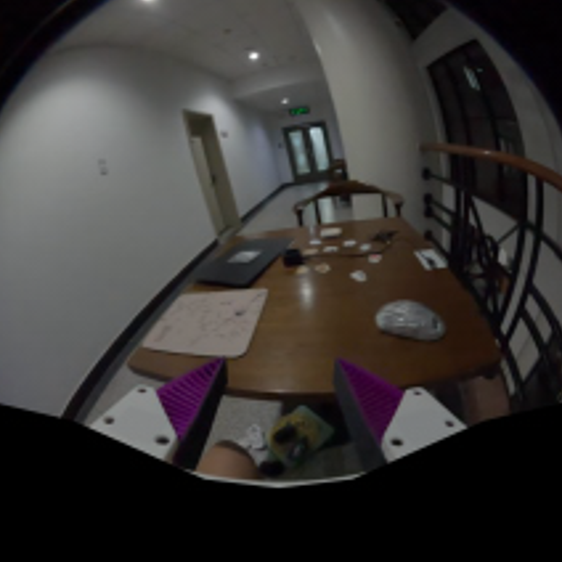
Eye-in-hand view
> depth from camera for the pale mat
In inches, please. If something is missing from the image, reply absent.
About 19 inches
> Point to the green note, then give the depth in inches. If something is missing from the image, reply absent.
absent
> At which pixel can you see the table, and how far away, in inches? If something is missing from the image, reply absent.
(295, 332), 16 inches
